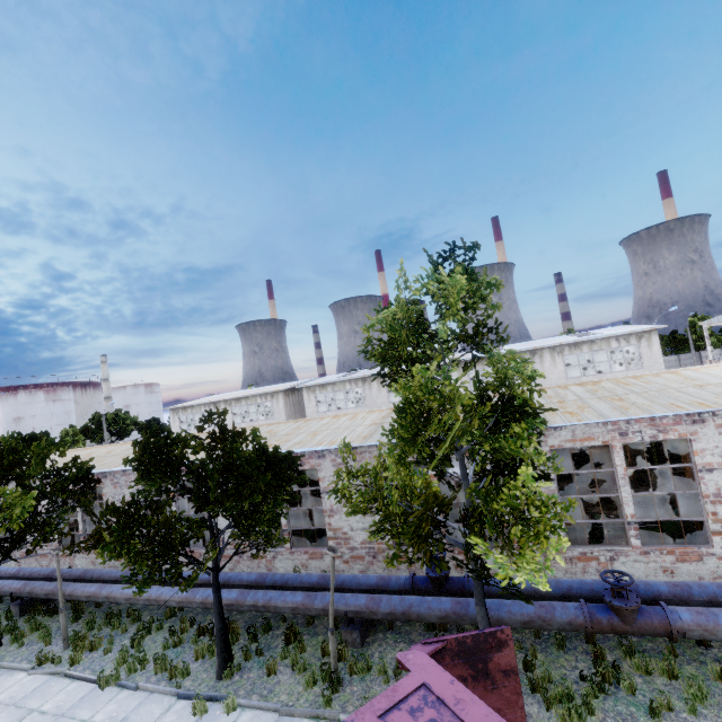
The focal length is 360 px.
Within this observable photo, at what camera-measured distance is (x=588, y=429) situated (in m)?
11.2

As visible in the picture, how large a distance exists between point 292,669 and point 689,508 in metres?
16.4

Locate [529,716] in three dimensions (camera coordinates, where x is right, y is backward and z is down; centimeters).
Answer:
(346, -741, 731)

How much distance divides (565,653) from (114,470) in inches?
763

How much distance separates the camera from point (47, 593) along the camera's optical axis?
14.2 m

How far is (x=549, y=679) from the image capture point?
8.07 metres

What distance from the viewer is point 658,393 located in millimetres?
12609

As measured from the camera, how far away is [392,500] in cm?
743

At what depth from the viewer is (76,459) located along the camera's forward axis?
13.9m

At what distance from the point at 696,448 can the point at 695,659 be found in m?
5.20

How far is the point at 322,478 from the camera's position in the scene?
1413 centimetres

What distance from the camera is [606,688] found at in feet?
25.5

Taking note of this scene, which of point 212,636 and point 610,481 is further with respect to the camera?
point 610,481

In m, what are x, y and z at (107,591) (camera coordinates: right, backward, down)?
(-9.32, -13.28, 8.49)

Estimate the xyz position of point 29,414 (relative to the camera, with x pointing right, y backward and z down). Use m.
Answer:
(-71.88, -78.38, 11.63)

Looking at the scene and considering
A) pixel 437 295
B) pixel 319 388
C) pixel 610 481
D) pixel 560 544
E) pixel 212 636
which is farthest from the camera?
pixel 319 388

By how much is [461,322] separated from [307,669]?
32.6 feet

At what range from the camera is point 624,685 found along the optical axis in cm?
759

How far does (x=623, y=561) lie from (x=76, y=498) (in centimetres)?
2107

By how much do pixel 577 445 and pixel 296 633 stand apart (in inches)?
399

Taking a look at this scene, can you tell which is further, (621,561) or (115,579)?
(115,579)

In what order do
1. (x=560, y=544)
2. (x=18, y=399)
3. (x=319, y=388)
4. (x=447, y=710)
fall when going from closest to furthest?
(x=447, y=710), (x=560, y=544), (x=319, y=388), (x=18, y=399)

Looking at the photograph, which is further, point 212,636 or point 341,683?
point 212,636
